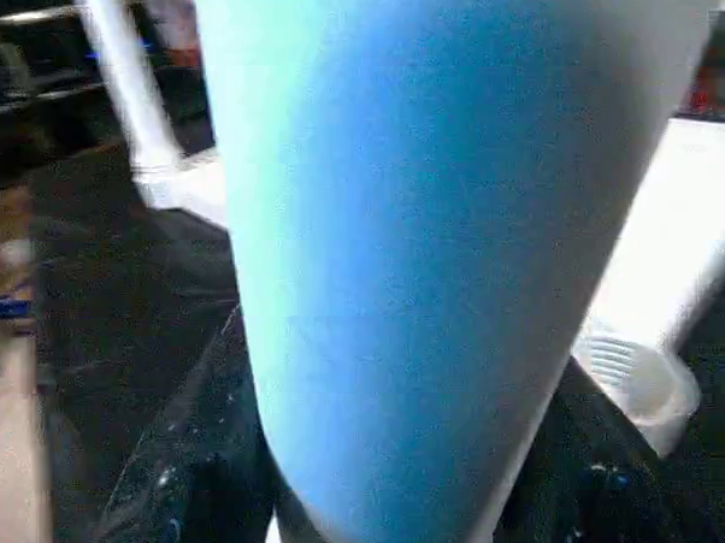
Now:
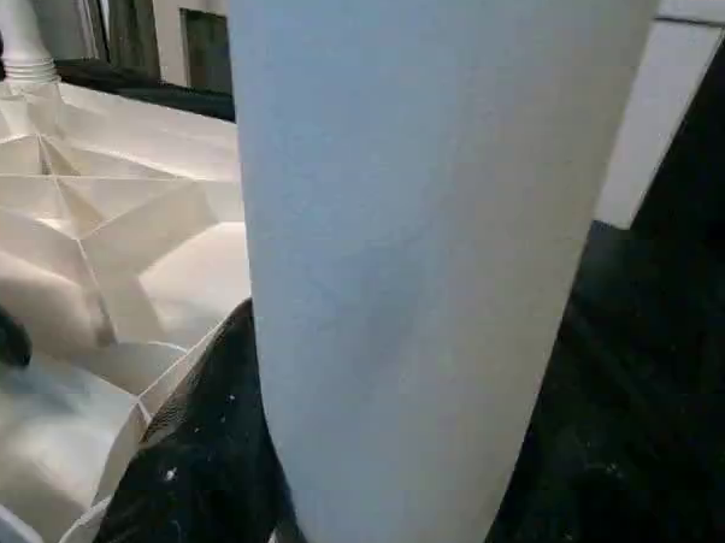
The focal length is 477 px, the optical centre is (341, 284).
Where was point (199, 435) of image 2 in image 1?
on the gripper
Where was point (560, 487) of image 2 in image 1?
on the gripper
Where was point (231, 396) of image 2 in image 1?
on the gripper
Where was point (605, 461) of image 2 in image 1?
on the gripper
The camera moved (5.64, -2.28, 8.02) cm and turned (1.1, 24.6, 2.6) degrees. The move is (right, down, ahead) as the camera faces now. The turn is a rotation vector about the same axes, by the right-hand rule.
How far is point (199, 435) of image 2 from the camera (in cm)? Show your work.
Same point in image 1: it moves with the camera, so can't triangulate
Depth by eye ≈ 6.2 cm
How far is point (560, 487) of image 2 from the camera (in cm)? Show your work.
Same point in image 1: it moves with the camera, so can't triangulate
Depth by eye ≈ 6.1 cm
